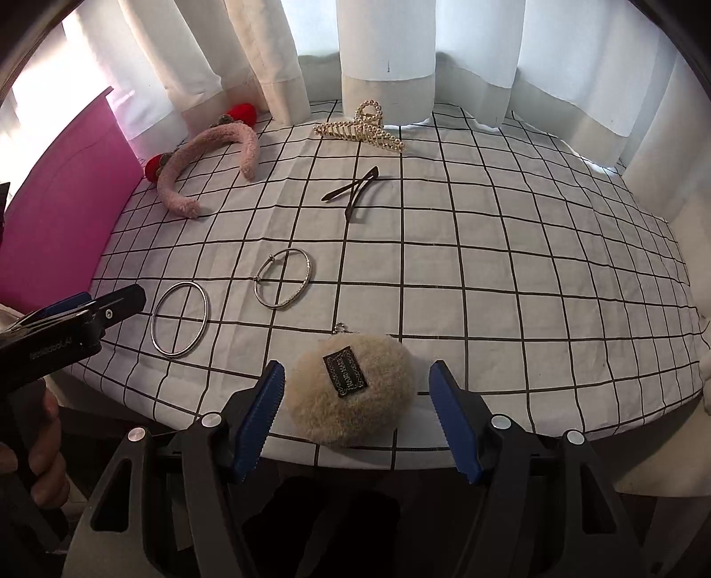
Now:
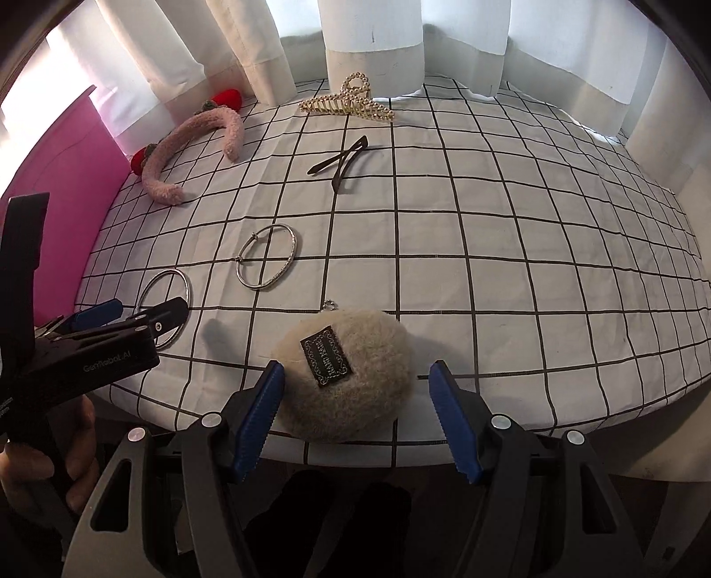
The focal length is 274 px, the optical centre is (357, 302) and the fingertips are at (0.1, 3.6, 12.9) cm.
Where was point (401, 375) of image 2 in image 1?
[406, 390]
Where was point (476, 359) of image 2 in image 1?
[467, 380]
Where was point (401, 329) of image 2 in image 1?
[406, 352]
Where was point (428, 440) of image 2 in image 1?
[424, 447]
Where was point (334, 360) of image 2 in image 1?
[352, 375]
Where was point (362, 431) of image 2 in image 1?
[371, 435]
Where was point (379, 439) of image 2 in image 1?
[381, 445]
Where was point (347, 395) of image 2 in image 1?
[362, 404]
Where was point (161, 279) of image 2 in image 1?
[178, 291]
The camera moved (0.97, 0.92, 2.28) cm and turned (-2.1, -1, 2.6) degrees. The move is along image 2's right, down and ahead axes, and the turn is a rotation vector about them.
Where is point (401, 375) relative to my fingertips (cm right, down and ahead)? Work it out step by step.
Match in image 1: (406, 390)
Lens distortion: too large to triangulate
Estimated depth ≈ 11.7 cm
Right of the camera = (x - centre x) · depth / focal length = (401 - 357) · 11.7 / 274 = 1.9 cm
Down from the camera = (y - centre y) · depth / focal length = (375 - 302) · 11.7 / 274 = 3.1 cm
From the fingertips = (right, down, depth) - fingertips = (1.9, 3.1, 11.7) - (0.1, 3.6, 12.9) = (1.8, -0.5, -1.2) cm
Is that point where the fingertips would close? yes
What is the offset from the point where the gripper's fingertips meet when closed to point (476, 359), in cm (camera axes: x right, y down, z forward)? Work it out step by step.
Match in image 1: (467, 380)
Lens distortion: small
Without the rotation = (467, 380) rotated by (2.1, 1, -2.6) degrees = (475, 365)
Disparity in y = 365 - 359 = 6 px, too small to triangulate
Estimated depth ≈ 14.8 cm
Right of the camera ≈ 7.0 cm
Down from the camera ≈ 3.4 cm
From the fingertips = (right, down, depth) - fingertips = (7.0, 3.4, 14.8) - (0.1, 3.6, 12.9) = (6.9, -0.2, 1.9) cm
Is that point where the fingertips would close? no
